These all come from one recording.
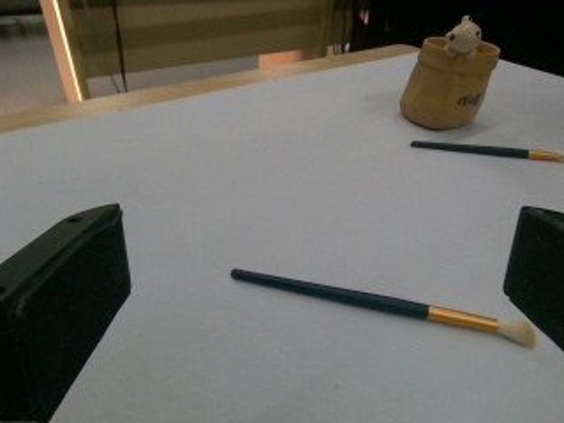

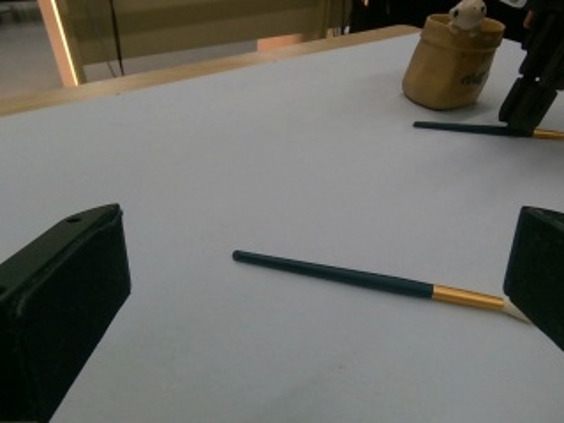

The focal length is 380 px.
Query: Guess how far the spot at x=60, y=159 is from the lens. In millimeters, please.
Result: 284 mm, roughly.
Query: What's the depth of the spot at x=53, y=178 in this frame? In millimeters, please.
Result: I'd estimate 265 mm.
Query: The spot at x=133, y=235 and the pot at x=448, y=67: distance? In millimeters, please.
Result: Somewhere around 322 mm.
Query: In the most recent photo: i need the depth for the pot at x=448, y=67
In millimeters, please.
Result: I'd say 366 mm.
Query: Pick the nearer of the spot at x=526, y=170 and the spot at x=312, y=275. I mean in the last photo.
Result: The spot at x=312, y=275 is closest.
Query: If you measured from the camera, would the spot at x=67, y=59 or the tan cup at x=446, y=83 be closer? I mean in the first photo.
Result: The tan cup at x=446, y=83 is closer to the camera.
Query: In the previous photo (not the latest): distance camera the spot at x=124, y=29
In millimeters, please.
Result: 1391 mm from the camera.
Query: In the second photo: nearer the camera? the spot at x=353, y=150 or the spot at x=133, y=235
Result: The spot at x=133, y=235 is closest.
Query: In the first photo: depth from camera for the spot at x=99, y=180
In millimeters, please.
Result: Its depth is about 288 mm.
